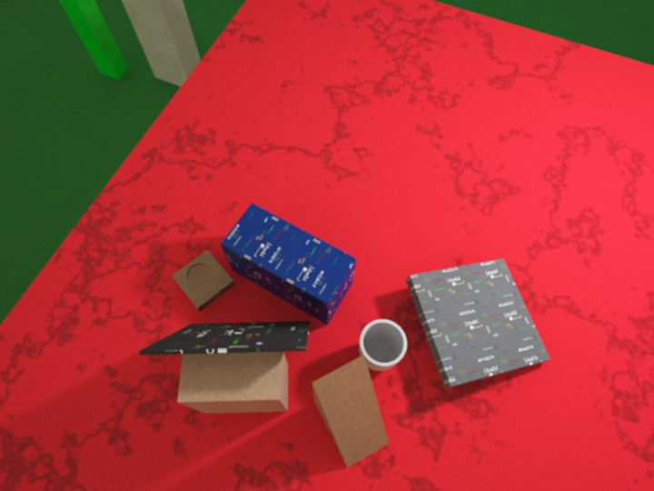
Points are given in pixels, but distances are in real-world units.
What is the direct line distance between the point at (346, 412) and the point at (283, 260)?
20 cm

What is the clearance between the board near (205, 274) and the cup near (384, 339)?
20 cm

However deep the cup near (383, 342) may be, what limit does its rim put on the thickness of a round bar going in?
5 cm

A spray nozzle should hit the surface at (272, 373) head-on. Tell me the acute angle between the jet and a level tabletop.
90°

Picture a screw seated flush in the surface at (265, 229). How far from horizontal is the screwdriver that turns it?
90°

